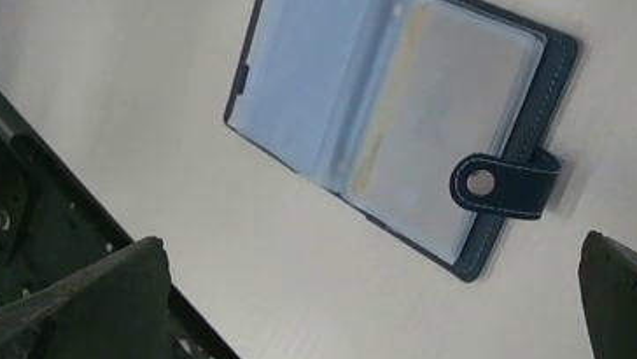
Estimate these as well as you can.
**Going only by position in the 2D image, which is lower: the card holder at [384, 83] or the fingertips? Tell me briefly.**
In the 2D image, the fingertips appear lower than the card holder at [384, 83].

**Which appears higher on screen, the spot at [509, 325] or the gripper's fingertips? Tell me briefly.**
The gripper's fingertips are higher in the image.

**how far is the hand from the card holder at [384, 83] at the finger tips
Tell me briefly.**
15.0 centimetres, roughly.

